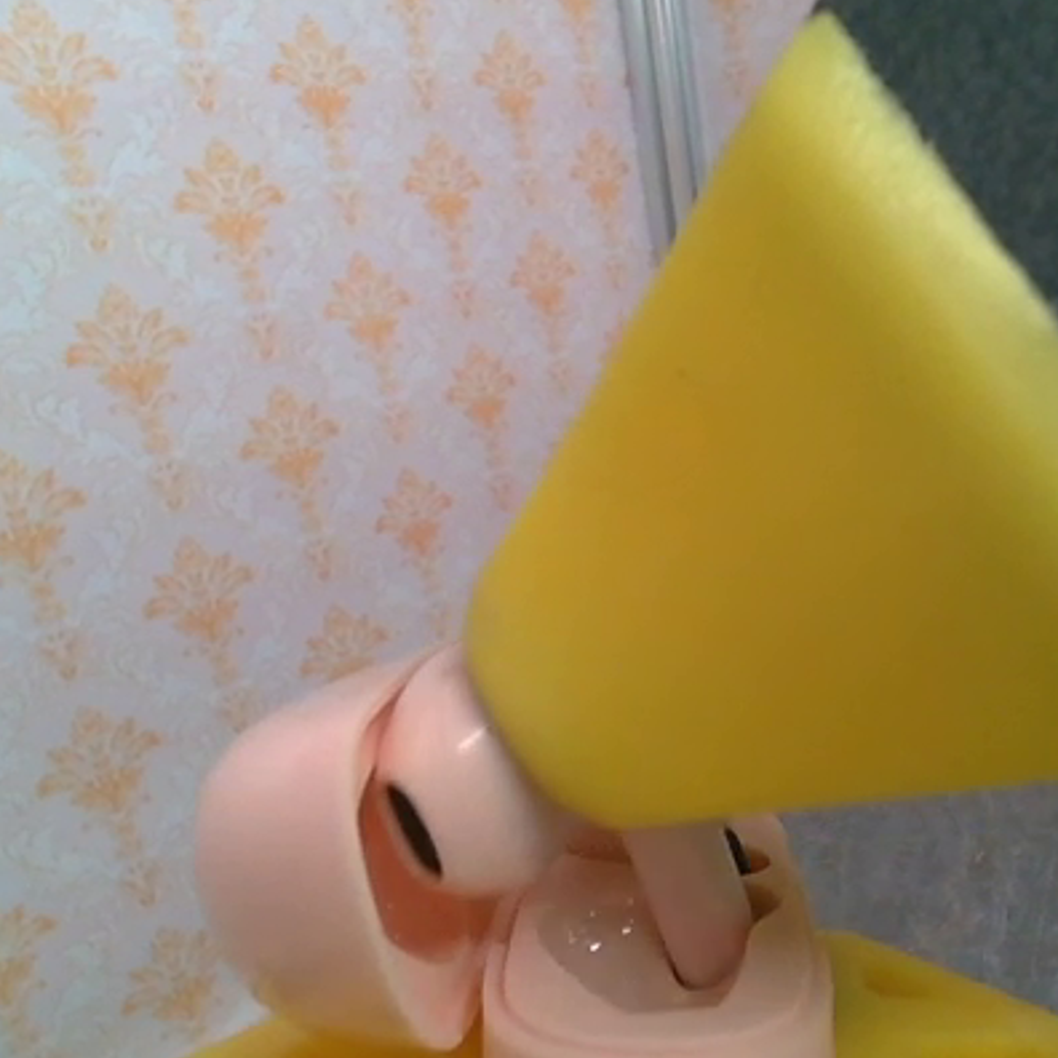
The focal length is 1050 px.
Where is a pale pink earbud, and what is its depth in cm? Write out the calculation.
Position in the image: (479, 826)
Endpoints: (396, 700), (523, 885)
Size in pixels = sqrt((523 - 396)^2 + (885 - 700)^2) = 224 px
True size ≈ 1.3 cm
Depth = focal length * true size / size in pixels = 1050 * 1.3 / 224 = 6.1 cm
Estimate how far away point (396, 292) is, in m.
0.61
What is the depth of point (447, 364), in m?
0.65
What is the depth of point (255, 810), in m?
0.06
